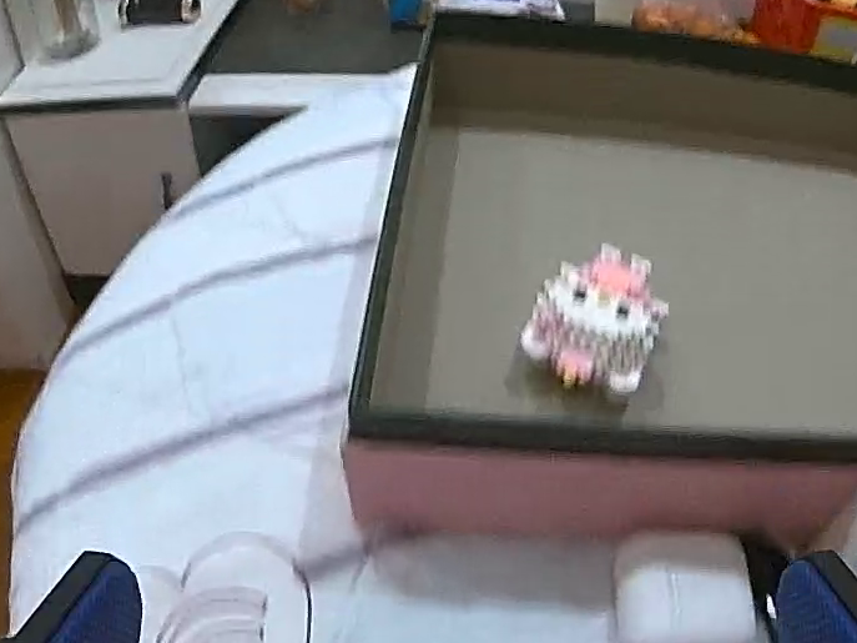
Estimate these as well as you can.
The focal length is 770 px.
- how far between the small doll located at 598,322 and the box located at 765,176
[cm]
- 16.9 cm
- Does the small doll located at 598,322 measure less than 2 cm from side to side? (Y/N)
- N
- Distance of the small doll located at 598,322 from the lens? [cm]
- 25.4 cm
